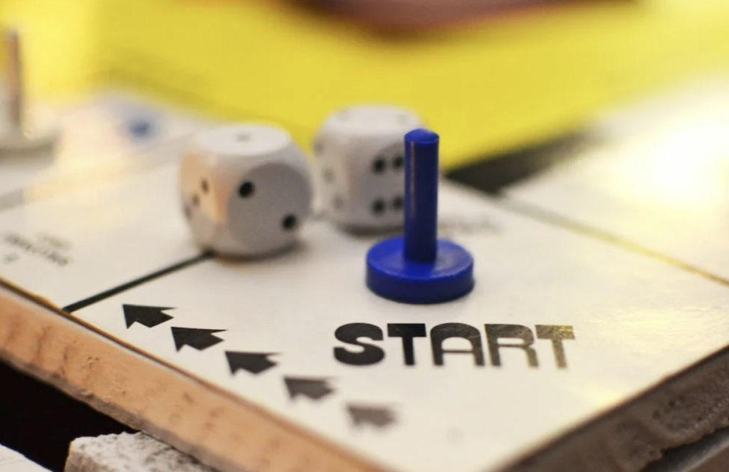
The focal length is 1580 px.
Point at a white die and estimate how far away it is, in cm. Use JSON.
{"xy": [244, 189], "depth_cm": 22.7}
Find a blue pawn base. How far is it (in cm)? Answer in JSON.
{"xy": [418, 273], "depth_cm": 21.8}
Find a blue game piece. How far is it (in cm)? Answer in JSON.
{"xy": [419, 238], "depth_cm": 22.0}
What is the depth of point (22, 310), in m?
0.220
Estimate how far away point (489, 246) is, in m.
0.237
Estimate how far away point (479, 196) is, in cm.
26.0
